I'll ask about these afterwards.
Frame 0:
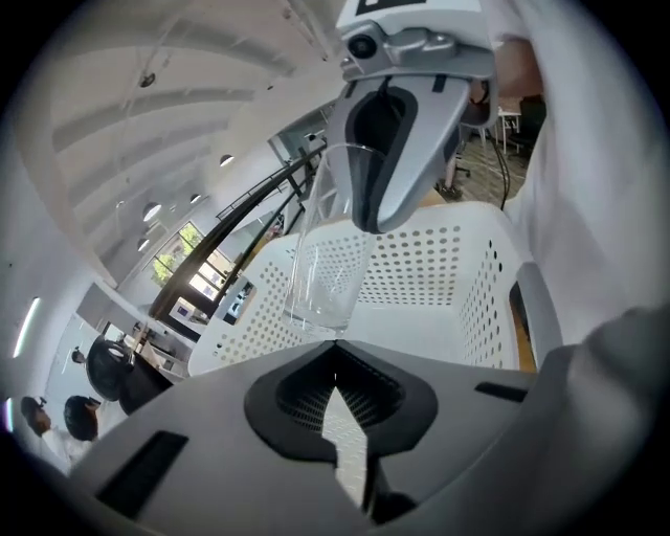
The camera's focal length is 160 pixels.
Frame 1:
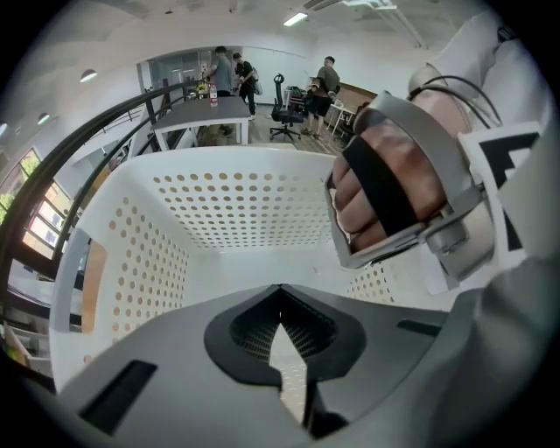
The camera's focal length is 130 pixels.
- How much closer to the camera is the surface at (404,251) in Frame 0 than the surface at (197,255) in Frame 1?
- 4.5 cm
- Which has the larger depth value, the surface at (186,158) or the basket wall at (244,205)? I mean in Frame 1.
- The basket wall at (244,205)
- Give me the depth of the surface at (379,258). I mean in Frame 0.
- About 22.0 cm
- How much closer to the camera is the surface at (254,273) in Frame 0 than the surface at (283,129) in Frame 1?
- 257.0 cm
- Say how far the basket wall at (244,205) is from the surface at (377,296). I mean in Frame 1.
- About 24.2 cm
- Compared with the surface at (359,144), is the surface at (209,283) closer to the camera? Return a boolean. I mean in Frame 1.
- False
